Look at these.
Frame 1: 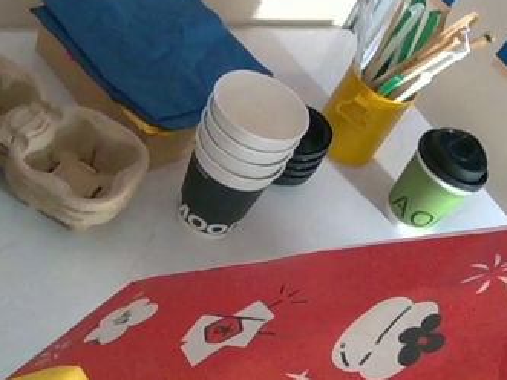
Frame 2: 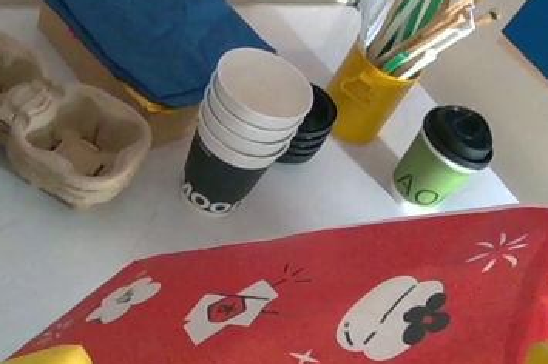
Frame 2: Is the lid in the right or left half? right
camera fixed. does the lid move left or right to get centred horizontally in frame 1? left
